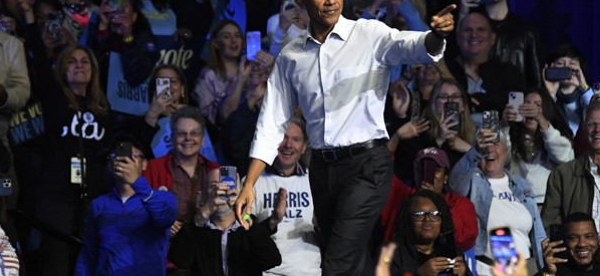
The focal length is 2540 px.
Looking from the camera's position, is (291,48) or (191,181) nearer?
(291,48)

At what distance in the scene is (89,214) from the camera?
14749 millimetres

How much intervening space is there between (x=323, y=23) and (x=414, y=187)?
5.40m

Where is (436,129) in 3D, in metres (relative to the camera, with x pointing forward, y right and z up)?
(16.30, 0.88, 0.05)

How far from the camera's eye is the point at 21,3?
18.7m

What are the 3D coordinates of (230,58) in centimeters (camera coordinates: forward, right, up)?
(1794, -49, 56)

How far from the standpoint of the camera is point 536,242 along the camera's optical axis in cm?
1553

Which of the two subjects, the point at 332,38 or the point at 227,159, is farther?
the point at 227,159

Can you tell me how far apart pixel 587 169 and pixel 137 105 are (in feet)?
11.4

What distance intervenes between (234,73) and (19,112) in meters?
1.57

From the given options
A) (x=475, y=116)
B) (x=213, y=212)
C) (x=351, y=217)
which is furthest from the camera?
(x=475, y=116)

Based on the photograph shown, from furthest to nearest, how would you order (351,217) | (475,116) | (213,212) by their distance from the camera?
(475,116), (213,212), (351,217)

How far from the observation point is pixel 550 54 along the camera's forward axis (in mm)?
18033

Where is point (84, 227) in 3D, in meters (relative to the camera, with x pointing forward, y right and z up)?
(14.91, -1.26, -0.52)

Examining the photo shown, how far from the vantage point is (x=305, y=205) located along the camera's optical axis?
14.8 m

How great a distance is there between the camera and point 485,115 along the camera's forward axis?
15330 millimetres

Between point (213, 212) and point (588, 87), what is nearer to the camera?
point (213, 212)

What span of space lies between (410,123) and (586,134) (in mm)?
1112

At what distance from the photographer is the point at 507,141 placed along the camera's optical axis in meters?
16.1

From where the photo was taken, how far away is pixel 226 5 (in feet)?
60.9

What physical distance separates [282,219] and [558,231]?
156cm

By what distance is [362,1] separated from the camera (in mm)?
18545

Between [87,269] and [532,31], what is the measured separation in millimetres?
4816
